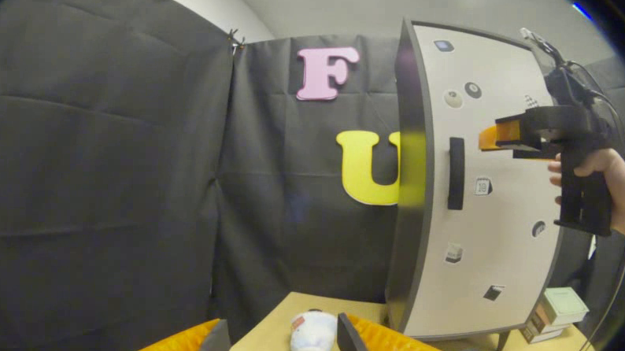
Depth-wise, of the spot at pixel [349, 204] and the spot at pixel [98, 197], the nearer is the spot at pixel [98, 197].
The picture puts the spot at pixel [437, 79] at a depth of 20.5 inches.
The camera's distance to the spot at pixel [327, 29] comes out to 87.2 inches.
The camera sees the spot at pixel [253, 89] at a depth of 44.8 inches.
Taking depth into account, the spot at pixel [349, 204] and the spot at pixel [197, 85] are 35.6 inches apart.
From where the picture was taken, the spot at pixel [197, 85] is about 39.9 inches away.
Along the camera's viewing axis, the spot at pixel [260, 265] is 40.7 inches out.
